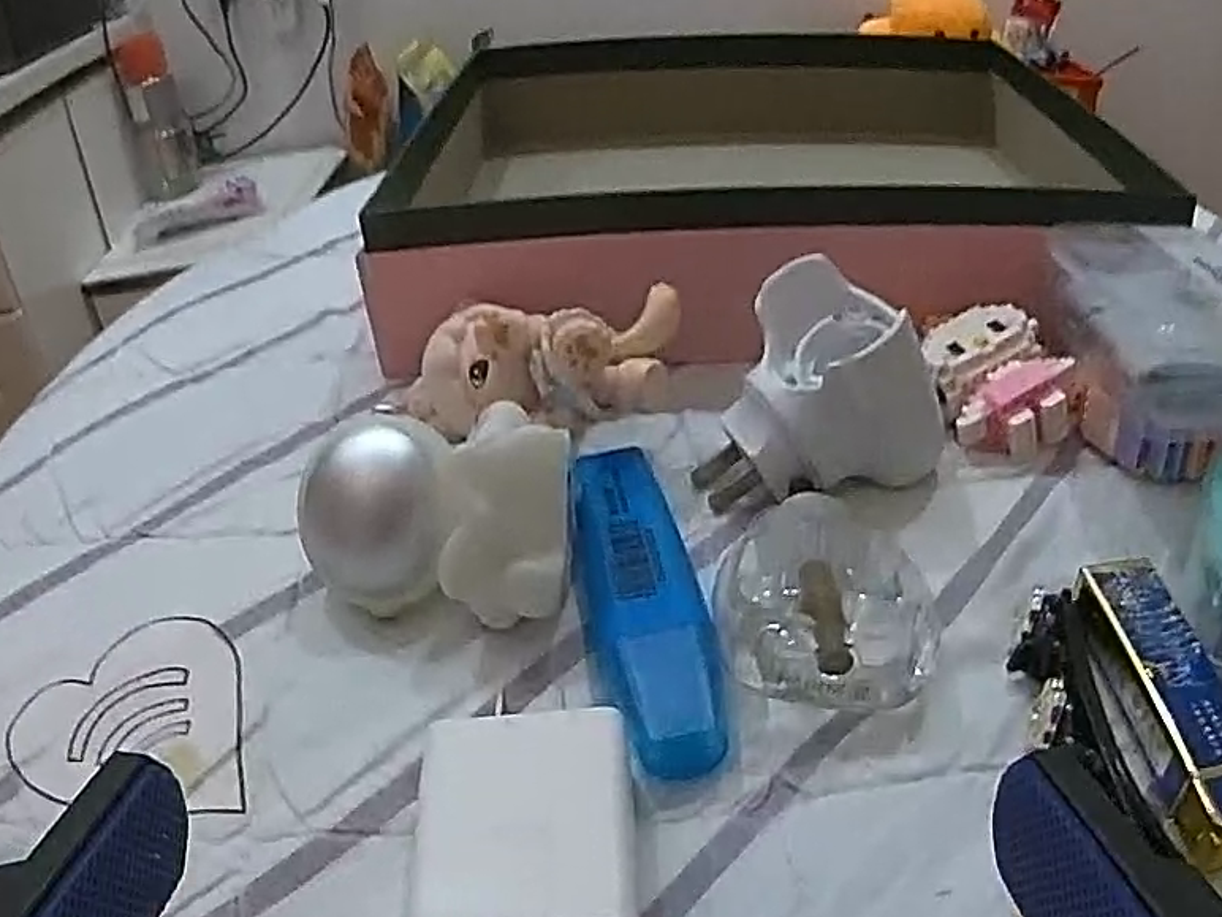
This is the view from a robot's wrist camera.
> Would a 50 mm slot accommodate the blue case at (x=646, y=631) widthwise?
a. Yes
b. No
a
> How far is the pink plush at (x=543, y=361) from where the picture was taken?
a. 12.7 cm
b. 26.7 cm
b
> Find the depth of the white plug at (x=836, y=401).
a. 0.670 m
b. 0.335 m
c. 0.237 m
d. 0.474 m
c
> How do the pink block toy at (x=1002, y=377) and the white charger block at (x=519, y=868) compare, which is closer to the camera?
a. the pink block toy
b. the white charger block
b
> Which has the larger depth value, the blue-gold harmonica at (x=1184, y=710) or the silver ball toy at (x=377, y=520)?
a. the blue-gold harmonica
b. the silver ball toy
b
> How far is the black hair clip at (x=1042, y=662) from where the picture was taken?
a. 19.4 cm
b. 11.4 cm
a
